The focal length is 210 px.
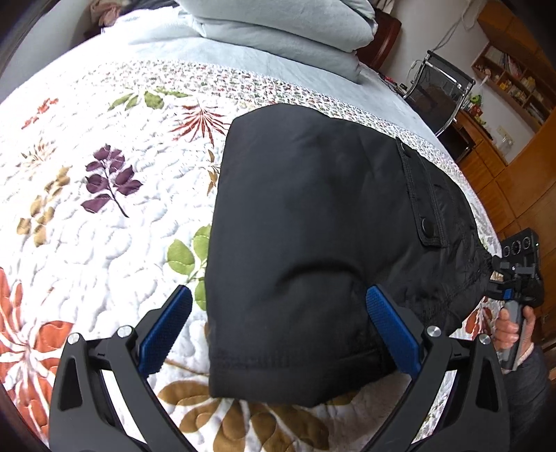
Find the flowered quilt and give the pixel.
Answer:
(87, 243)

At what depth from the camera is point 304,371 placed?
7.9 cm

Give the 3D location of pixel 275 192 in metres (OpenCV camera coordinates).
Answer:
(-0.003, -0.021, 0.121)

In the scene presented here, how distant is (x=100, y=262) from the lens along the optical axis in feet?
0.365

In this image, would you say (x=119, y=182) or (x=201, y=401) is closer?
(x=201, y=401)

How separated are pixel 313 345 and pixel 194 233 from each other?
0.392 ft

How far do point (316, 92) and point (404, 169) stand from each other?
38.0cm

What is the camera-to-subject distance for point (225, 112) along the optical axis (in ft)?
0.890

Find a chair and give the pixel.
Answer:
[441,90]

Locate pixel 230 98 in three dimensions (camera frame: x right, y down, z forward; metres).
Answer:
(-0.082, -0.215, 0.300)

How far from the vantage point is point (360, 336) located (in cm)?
9.4

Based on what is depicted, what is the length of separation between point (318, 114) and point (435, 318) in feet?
0.629

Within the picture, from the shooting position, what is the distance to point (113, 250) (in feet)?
0.398

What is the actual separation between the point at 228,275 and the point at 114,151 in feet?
0.618

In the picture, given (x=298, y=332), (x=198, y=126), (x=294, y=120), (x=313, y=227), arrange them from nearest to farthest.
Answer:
1. (x=298, y=332)
2. (x=313, y=227)
3. (x=294, y=120)
4. (x=198, y=126)

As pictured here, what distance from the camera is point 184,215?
163 millimetres

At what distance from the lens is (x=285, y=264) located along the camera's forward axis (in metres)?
0.098

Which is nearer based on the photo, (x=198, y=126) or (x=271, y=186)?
(x=271, y=186)

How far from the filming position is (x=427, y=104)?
0.994 m
